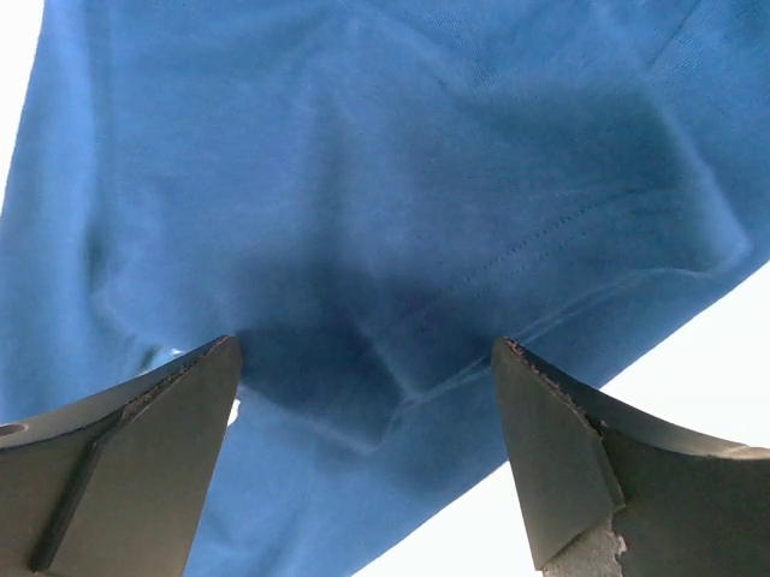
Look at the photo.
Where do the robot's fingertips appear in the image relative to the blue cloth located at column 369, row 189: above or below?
below
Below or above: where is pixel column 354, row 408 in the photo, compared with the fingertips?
below
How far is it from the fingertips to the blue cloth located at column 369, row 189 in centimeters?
5.0 centimetres
